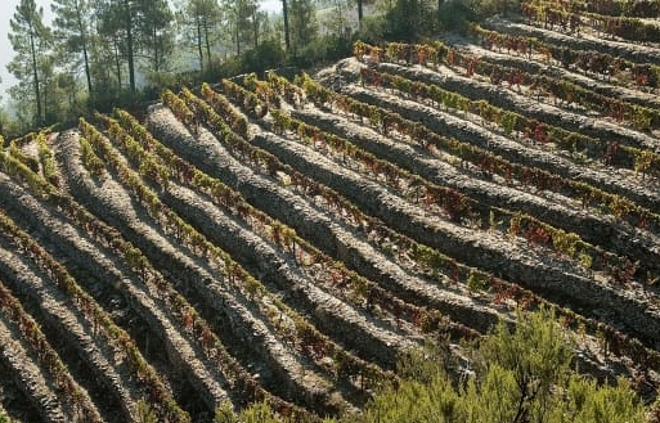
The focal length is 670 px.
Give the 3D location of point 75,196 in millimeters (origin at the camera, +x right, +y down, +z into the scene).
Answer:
(-12135, -736, 31553)

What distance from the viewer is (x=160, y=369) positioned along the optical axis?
861 inches

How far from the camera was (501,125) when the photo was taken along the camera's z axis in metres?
28.9

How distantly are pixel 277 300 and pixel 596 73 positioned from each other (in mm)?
19733

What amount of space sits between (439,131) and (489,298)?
11252 mm

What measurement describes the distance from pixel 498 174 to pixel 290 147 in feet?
32.4

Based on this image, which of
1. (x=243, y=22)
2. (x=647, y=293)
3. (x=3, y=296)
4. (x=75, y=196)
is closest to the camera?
(x=647, y=293)

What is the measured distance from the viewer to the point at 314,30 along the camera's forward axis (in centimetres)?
5763

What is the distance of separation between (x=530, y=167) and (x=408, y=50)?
15.5 meters

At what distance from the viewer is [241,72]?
4642cm

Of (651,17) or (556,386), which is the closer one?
(556,386)

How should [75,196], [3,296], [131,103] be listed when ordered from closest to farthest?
[3,296] < [75,196] < [131,103]

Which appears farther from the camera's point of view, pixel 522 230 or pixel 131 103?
pixel 131 103

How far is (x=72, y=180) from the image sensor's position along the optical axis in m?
32.7

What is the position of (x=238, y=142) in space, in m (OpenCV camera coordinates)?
(-4.39, -3.34, 31.99)

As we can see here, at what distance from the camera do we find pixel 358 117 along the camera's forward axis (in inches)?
1298

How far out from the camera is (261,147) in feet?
105

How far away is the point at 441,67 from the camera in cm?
3680

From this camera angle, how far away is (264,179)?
29.0 metres

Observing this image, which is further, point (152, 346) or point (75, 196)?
point (75, 196)

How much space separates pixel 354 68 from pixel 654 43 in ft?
51.5

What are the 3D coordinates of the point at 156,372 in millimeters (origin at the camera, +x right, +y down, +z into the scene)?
(-5673, 5250, 21754)

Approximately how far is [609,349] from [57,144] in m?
32.2
